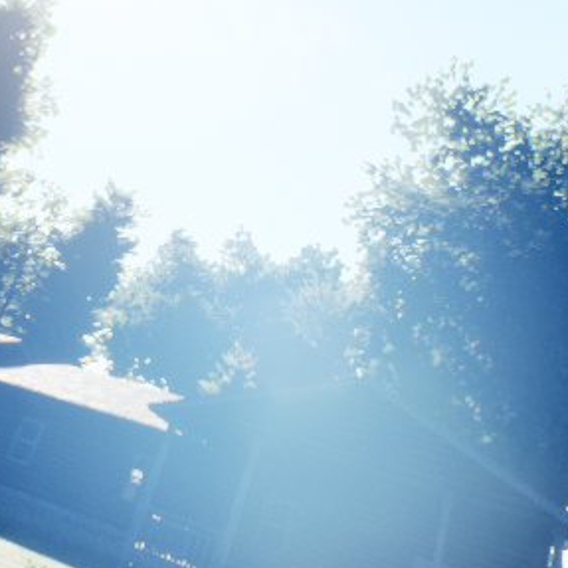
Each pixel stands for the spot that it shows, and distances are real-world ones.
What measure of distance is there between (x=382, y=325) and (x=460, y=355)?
4674 mm

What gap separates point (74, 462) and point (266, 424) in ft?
31.5

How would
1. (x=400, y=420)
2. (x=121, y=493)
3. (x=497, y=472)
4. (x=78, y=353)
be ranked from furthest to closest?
(x=78, y=353) → (x=121, y=493) → (x=400, y=420) → (x=497, y=472)

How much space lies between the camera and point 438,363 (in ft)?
108

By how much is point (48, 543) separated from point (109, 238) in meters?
33.8

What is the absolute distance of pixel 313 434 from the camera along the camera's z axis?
1708cm

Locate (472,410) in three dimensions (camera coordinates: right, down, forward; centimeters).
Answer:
(835, 556, 2912)

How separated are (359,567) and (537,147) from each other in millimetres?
24330

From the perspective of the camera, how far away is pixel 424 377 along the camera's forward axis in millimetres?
28987

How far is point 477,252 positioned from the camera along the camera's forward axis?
97.4ft

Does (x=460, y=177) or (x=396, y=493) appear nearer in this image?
(x=396, y=493)

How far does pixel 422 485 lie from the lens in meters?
16.1

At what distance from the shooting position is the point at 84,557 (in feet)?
67.9

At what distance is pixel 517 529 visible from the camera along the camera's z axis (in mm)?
17654

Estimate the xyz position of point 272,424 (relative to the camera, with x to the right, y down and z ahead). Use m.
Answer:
(-0.35, 3.74, 17.40)

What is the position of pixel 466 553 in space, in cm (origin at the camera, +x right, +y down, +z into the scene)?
(542, 801, 1982)

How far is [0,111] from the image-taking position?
52.8 feet

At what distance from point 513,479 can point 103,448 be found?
14432 millimetres

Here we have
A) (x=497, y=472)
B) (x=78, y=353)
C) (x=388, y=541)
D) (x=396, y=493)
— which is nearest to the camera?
(x=497, y=472)

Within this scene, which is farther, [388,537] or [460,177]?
[460,177]

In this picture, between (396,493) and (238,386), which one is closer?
(396,493)

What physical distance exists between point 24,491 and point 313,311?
1855 centimetres

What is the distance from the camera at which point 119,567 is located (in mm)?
16553
